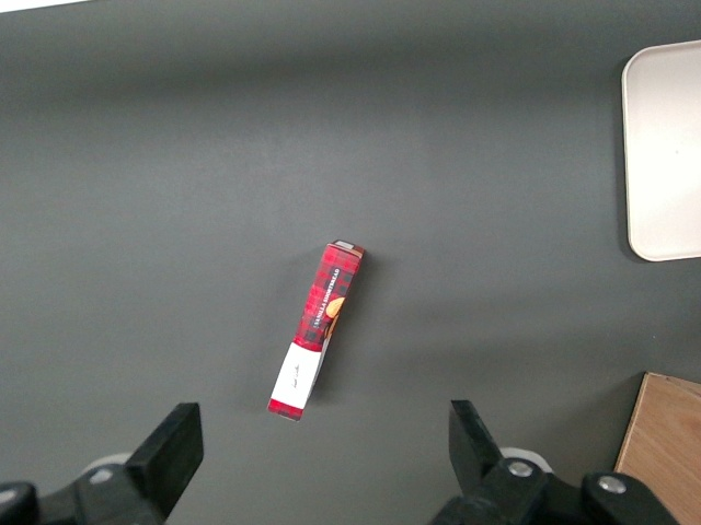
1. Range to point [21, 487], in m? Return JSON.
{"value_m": 0.094}
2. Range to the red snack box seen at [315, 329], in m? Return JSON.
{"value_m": 0.484}
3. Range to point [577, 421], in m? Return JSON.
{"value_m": 0.575}
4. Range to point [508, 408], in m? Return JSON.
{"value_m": 0.576}
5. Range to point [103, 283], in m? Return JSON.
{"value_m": 0.576}
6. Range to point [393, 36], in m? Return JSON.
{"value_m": 0.526}
